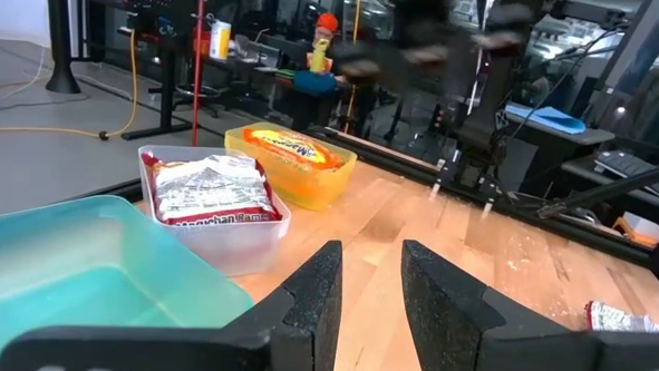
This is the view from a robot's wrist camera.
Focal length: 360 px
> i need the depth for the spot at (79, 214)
0.302 m
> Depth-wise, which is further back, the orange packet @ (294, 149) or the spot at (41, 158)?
The spot at (41, 158)
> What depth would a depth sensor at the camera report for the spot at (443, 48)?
0.351 m
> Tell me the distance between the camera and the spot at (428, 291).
0.079 m
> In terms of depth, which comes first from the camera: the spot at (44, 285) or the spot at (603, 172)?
The spot at (44, 285)
